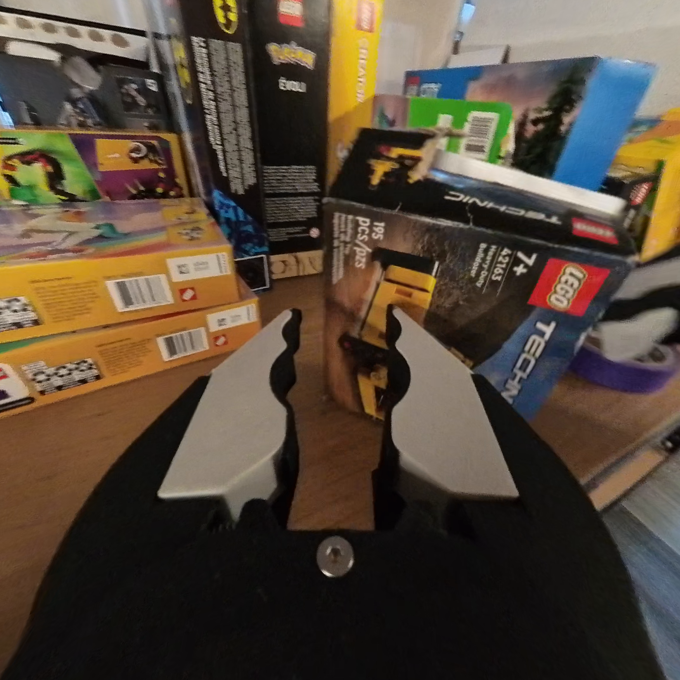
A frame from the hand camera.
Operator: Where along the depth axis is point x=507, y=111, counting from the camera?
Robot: about 0.240 m
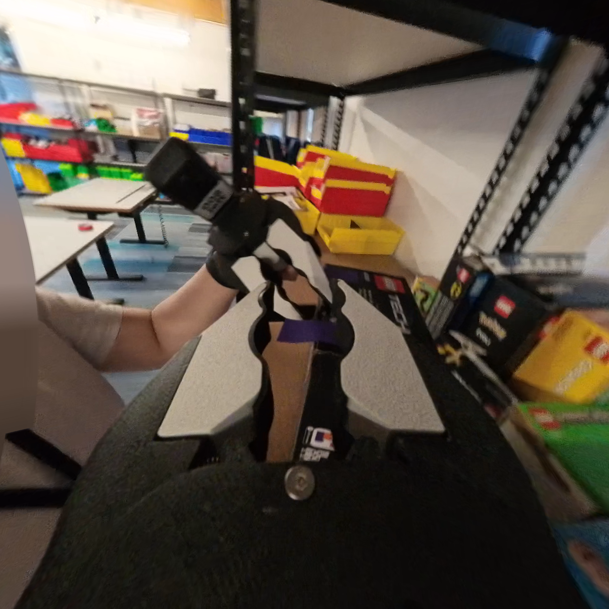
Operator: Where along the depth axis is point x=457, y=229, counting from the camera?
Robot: about 0.742 m
